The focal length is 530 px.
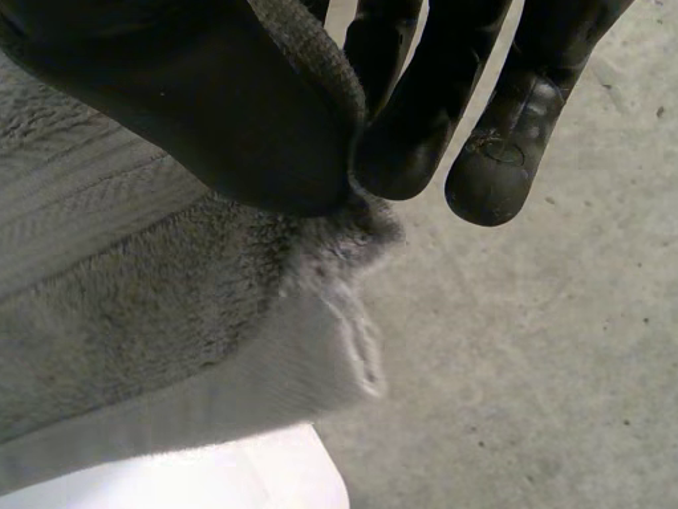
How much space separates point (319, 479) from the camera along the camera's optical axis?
0.732 meters

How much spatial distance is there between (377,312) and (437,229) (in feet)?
0.463

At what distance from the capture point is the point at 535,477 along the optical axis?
71.3 centimetres

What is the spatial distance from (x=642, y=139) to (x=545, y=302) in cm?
22.3

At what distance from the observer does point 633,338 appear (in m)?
0.651

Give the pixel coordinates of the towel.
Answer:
(56, 285)

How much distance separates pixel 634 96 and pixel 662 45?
0.196 ft

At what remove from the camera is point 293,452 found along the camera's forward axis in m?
0.711

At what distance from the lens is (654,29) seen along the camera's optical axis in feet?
1.928

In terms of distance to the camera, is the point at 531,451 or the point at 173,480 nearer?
the point at 173,480

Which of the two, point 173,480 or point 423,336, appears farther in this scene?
point 423,336

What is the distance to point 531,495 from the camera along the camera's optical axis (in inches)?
28.27

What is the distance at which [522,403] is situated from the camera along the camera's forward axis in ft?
2.299

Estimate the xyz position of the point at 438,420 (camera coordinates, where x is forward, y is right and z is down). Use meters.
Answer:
(0.735, 0.136, 0.228)

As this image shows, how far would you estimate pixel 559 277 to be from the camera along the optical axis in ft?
2.170

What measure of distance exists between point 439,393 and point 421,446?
8.5cm

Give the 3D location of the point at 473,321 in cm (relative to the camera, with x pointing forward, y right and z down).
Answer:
(69.9, 17.5, 8.7)
